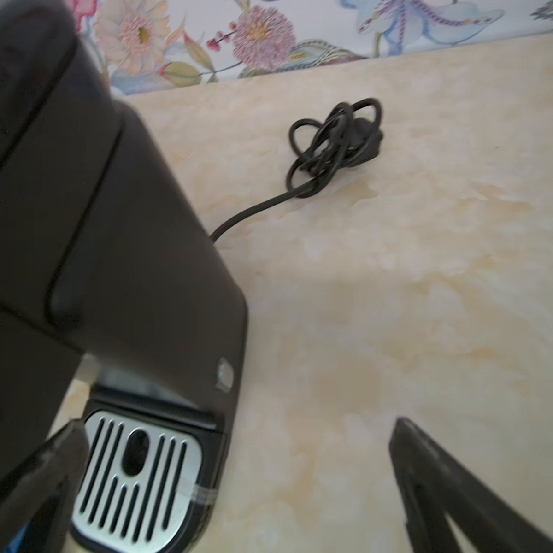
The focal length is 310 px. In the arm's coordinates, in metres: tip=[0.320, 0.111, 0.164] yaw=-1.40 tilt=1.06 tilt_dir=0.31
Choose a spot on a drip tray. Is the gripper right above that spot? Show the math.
Drip tray: at (139, 480)
Spot straight below the gripper: (291, 465)
Error right in the picture: about -0.110 m
Error up in the picture: about -0.009 m
Picture right, in the arm's axes = (cos(yaw), sin(yaw)) = (cos(-1.40), sin(-1.40)) = (0.170, -0.985)
Picture up, in the arm's axes = (-sin(yaw), cos(yaw)) = (0.985, 0.170)
Move = error right * picture right + error up * picture up = -0.110 * (0.170, -0.985) + (-0.009) * (0.985, 0.170) = (-0.028, 0.107) m
Target = tip + move = (0.320, 0.111) + (-0.028, 0.107) = (0.292, 0.218) m
Distance to move = sqrt((-0.028)^2 + 0.107^2) = 0.111 m
Lined up (within 0.02 m)? 0.111 >= 0.02, so no
